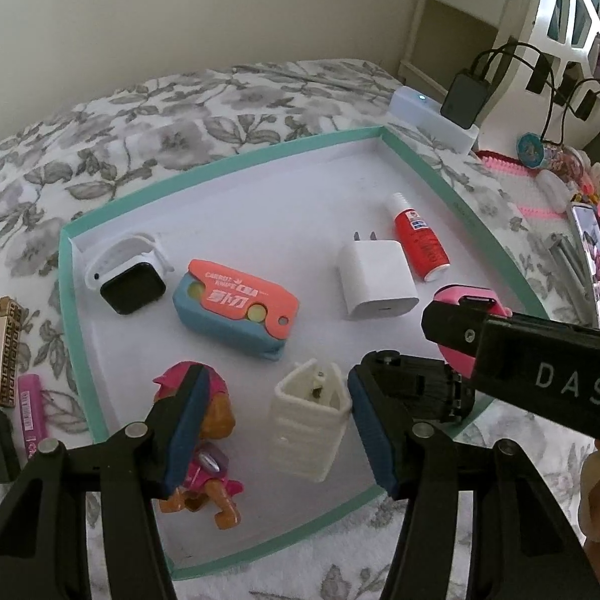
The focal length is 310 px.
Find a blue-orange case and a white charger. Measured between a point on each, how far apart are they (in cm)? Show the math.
Blue-orange case: pixel (235, 311), depth: about 16.5 cm
White charger: pixel (378, 281), depth: about 17.0 cm
Difference across the image: about 8.2 cm
Depth difference = 17.0 - 16.5 = 0.5 cm
Total distance = sqrt(difference across the image^2 + depth difference^2) = sqrt(8.2^2 + 0.5^2) = 8.2 cm
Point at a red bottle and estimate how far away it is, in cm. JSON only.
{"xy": [420, 246], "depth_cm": 19.7}
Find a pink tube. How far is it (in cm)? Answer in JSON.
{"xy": [31, 412], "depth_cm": 14.1}
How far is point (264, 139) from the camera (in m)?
0.274
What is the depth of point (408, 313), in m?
0.192
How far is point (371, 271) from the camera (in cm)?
17.3
